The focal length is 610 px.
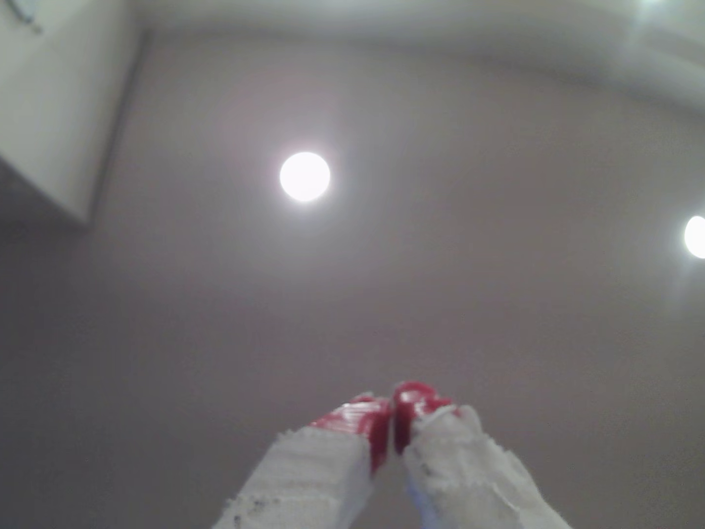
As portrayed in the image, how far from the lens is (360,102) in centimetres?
84.0

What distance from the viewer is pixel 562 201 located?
823 millimetres

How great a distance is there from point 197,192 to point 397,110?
11.95 inches

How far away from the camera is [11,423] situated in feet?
2.349

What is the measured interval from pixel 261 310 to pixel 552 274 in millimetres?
396

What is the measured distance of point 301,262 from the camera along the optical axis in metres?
0.783

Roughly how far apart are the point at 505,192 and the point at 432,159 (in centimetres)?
11.2

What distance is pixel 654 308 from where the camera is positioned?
0.796 metres

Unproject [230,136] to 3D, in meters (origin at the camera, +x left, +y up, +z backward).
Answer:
(0.170, 0.180, -0.819)

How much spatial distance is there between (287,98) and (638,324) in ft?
1.988

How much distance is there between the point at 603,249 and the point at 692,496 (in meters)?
0.429

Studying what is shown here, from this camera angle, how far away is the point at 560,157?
0.839 m

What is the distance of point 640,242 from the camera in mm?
818

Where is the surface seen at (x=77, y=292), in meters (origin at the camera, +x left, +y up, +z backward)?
(0.380, -0.037, -0.763)

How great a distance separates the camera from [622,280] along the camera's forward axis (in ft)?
2.631

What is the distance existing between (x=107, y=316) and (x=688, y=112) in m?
1.000

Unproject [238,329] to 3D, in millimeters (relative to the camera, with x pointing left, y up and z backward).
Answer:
(146, -83, -761)

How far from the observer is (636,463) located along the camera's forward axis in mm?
741
